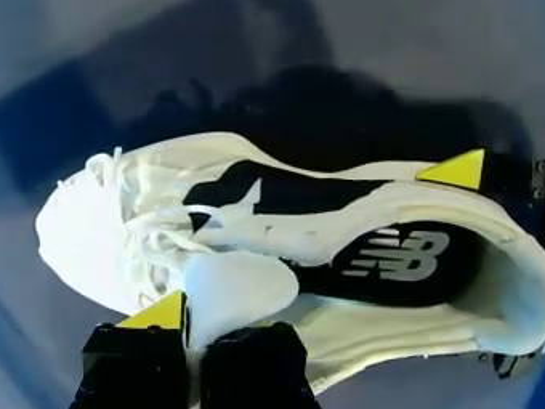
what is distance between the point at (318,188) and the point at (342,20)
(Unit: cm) About 11.5 cm.
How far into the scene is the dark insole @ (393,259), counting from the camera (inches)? About 7.1 in.
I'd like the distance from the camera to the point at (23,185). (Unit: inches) About 9.1 in.
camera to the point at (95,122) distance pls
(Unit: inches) About 8.4 in.
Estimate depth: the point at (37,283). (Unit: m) About 0.251 m.
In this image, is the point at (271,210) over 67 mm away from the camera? Yes.
